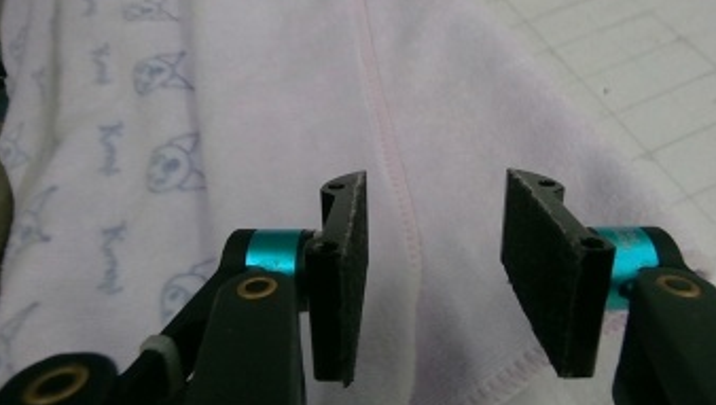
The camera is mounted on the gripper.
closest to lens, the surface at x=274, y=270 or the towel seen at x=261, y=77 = surface at x=274, y=270
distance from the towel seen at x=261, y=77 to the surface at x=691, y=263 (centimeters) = 17.0
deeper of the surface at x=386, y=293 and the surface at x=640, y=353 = surface at x=386, y=293
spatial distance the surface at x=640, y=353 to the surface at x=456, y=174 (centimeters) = 10.1
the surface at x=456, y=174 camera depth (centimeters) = 16.0
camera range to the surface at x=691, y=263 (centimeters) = 12.8
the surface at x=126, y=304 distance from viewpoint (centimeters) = 15.3
